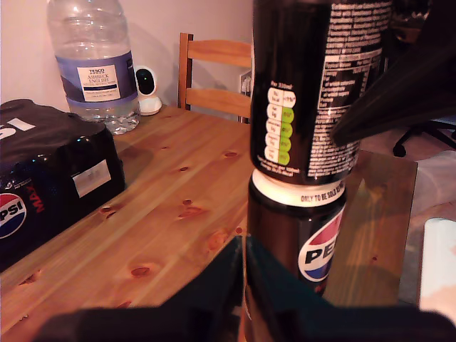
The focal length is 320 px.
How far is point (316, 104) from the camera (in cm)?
15.3
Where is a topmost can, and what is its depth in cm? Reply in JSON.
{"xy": [317, 49], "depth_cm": 14.0}
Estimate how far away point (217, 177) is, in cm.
60.6
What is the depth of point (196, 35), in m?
1.09
